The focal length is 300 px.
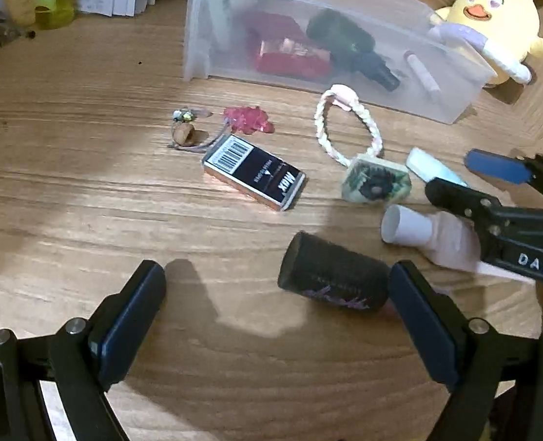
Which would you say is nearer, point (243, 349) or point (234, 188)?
point (243, 349)

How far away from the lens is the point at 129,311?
0.271 ft

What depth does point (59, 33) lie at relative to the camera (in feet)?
0.637

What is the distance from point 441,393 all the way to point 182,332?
13.2 centimetres

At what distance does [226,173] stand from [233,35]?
3.72 inches

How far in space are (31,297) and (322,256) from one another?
0.132 meters

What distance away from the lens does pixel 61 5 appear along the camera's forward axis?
18.3 centimetres

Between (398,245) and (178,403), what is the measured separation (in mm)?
138

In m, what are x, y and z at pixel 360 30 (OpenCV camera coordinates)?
(0.059, -0.124, 0.163)

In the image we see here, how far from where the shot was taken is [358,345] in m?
0.127

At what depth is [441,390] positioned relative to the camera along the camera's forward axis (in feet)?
0.392

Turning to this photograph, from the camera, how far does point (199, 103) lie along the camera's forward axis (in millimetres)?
183

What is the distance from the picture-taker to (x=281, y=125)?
18.9 cm

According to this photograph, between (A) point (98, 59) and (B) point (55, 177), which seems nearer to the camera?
(B) point (55, 177)

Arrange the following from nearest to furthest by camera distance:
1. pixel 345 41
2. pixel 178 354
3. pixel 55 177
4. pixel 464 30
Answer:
pixel 178 354
pixel 55 177
pixel 345 41
pixel 464 30

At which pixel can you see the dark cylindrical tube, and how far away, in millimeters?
(333, 278), 116 millimeters

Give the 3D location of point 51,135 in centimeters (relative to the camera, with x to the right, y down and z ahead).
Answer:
(-13.7, -4.8, 14.3)

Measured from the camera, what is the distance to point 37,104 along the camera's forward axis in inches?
5.94
